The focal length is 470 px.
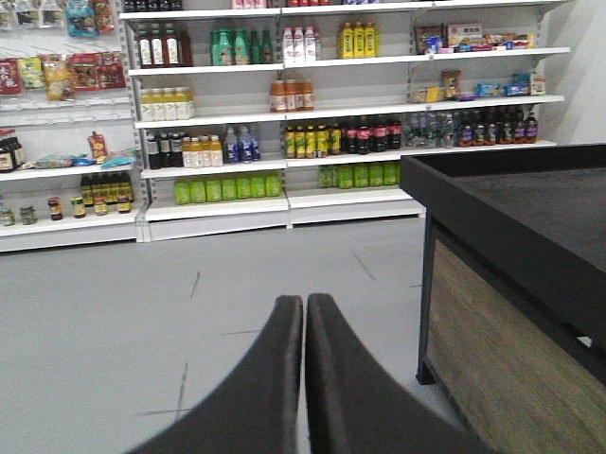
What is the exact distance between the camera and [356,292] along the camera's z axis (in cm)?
210.3

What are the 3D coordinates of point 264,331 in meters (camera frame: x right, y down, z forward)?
(-0.007, 0.024, 0.093)

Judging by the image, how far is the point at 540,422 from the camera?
0.896 metres

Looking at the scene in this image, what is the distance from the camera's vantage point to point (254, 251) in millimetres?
2624

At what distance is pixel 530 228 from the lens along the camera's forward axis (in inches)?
30.45

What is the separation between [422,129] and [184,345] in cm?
214.6

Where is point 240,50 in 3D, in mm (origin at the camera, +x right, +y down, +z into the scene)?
(-338, -938, 2697)

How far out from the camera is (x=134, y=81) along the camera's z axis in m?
2.899

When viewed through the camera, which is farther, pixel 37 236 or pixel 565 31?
pixel 565 31

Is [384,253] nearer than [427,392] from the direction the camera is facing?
No

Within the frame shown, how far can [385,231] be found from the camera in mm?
2835

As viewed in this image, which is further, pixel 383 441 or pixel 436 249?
pixel 436 249

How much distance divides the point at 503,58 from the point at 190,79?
206.8 centimetres

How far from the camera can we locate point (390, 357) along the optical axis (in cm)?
164.6

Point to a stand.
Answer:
(511, 285)

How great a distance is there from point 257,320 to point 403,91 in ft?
6.434

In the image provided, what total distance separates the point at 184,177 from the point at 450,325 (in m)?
2.151

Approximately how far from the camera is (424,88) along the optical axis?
10.354ft
